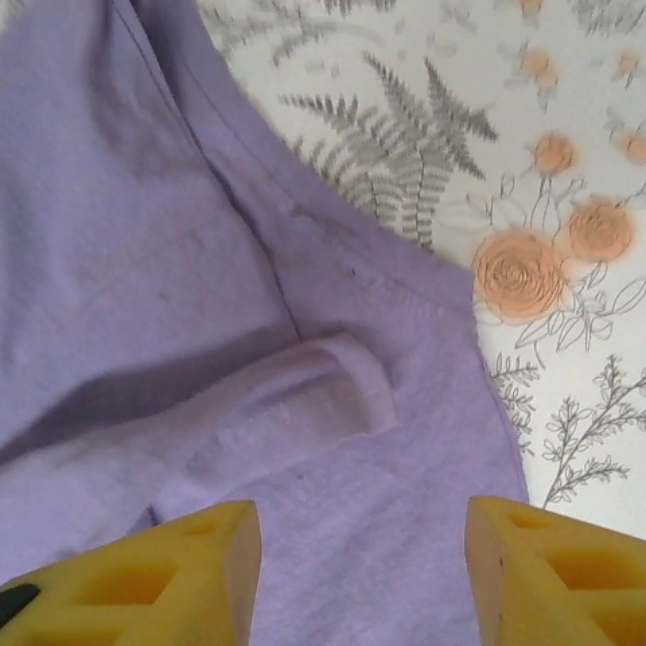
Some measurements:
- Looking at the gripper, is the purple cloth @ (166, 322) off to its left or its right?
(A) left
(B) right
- A
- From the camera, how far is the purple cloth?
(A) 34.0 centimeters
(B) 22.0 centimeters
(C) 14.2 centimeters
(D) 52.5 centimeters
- B
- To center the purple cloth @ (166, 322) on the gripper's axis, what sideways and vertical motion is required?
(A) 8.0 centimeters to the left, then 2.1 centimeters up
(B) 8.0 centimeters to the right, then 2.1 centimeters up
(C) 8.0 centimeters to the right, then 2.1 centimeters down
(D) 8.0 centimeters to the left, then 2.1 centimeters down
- D
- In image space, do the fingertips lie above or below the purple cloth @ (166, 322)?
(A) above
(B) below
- B
